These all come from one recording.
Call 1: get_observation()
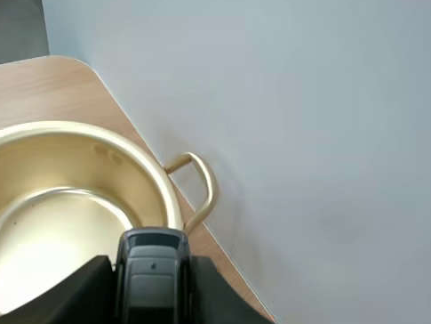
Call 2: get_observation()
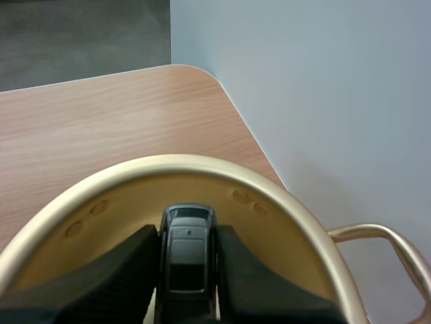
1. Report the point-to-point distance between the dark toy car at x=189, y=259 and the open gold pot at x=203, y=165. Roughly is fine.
52 millimeters
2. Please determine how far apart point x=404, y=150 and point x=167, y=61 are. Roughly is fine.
1496 millimeters
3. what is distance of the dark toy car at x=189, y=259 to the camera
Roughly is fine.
101 millimeters
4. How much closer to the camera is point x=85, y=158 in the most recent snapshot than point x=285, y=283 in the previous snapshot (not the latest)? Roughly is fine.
39 millimeters
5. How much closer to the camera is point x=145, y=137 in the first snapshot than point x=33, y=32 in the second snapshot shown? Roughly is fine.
1088 millimeters
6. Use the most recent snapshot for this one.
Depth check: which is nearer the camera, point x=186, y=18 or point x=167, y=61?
Point x=186, y=18
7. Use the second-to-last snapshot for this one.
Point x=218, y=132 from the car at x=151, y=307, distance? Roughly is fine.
173 millimeters
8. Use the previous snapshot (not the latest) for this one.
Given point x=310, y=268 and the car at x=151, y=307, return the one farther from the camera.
Point x=310, y=268
